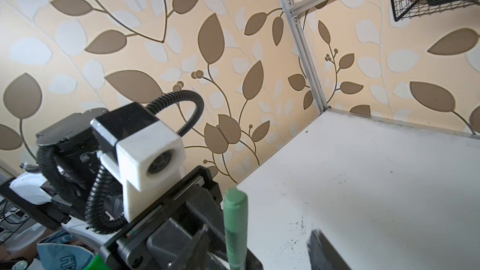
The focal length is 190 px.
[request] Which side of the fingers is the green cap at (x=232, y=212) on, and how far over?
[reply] Left 0.4 in.
